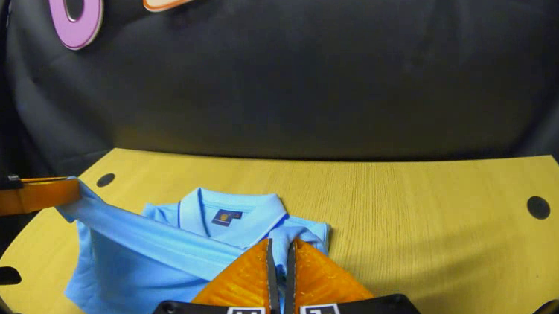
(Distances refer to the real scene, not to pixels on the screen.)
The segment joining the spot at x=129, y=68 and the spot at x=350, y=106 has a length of 40.4 cm.
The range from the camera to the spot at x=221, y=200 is 35.8 cm.
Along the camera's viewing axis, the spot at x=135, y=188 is 40.1 cm out.
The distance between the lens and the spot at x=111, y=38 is 31.2 cm.
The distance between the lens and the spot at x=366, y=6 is 23.2 cm.
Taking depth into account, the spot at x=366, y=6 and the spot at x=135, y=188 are 51.9 cm apart.
